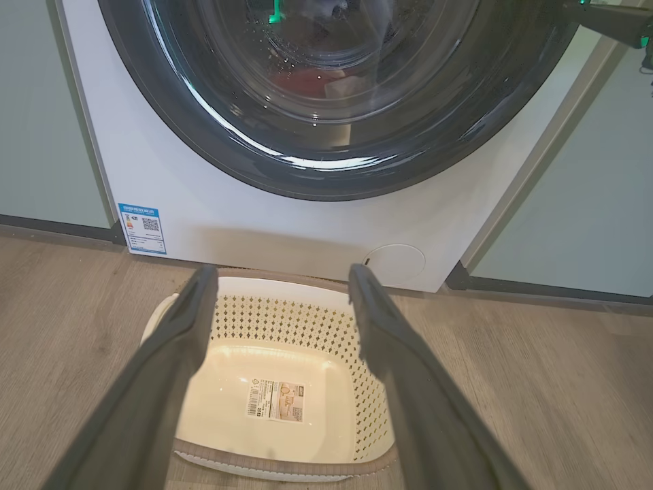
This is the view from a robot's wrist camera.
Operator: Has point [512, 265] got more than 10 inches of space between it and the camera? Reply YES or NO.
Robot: YES.
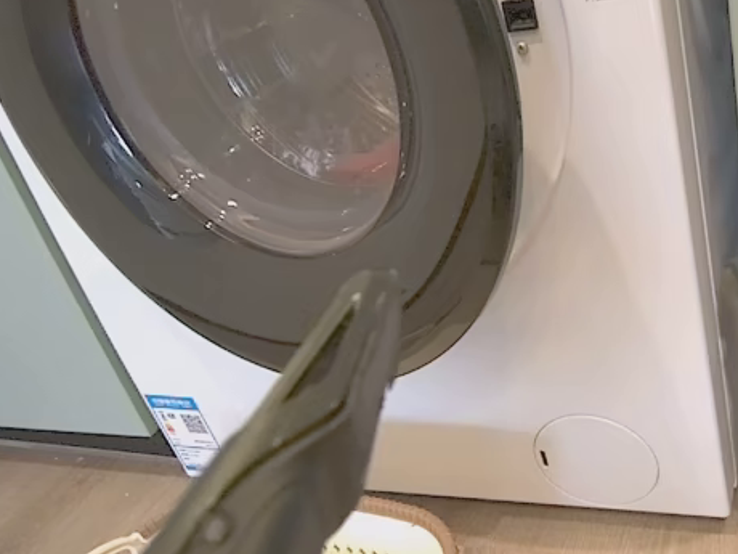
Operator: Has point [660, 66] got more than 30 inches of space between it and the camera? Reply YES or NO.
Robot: NO.
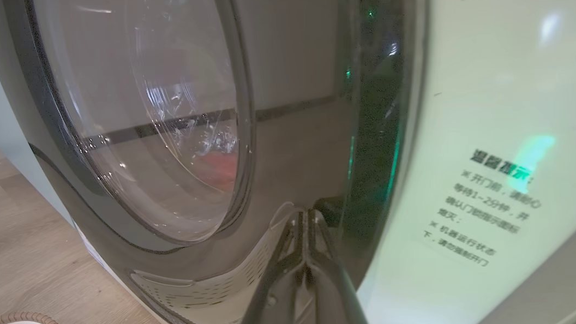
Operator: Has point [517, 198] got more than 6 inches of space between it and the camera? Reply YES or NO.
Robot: NO.
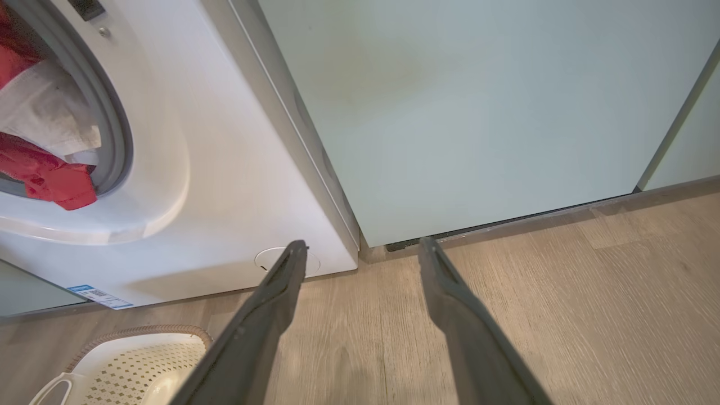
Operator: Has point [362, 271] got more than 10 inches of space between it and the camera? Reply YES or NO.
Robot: YES.
